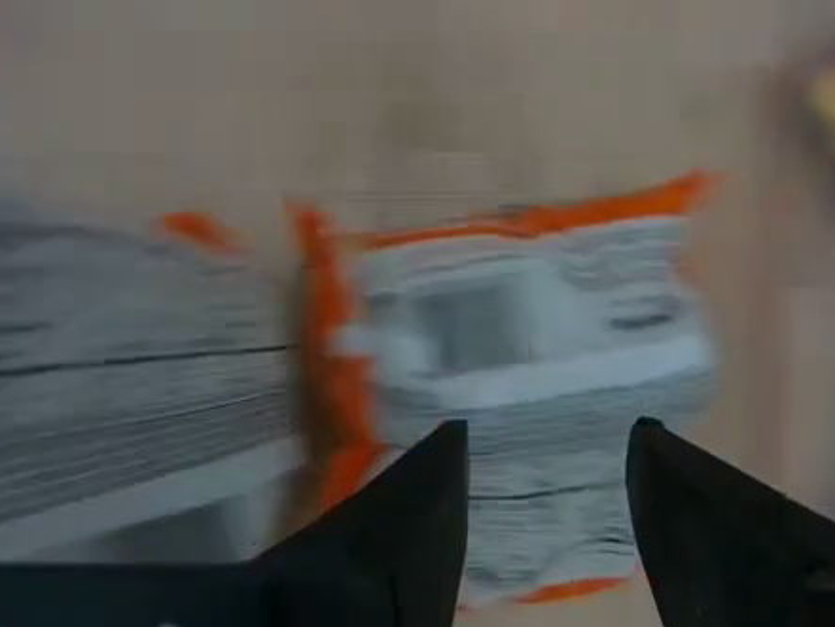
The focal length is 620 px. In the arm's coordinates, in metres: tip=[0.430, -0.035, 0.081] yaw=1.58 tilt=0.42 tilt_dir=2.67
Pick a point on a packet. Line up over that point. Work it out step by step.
Packet: pixel (462, 305)
Spot straight below the gripper: (480, 414)
Error right in the image ~ -0.009 m
Error up in the image ~ 0.031 m
Image right, in the arm's axes = (cos(yaw), sin(yaw)) = (cos(1.58), sin(1.58)) = (-0.009, 1.000)
Image up, in the arm's axes = (-sin(yaw), cos(yaw)) = (-1.000, -0.009)
Move = error right * image right + error up * image up = -0.009 * (-0.009, 1.000) + 0.031 * (-1.000, -0.009) = (-0.031, -0.009) m
New position = tip + move = (0.430, -0.035) + (-0.031, -0.009) = (0.399, -0.044) m
Length of the move = sqrt((-0.031)**2 + (-0.009)**2) = 0.032 m
Lined up to begin with (within 0.02 m)? 0.032 >= 0.02, so no
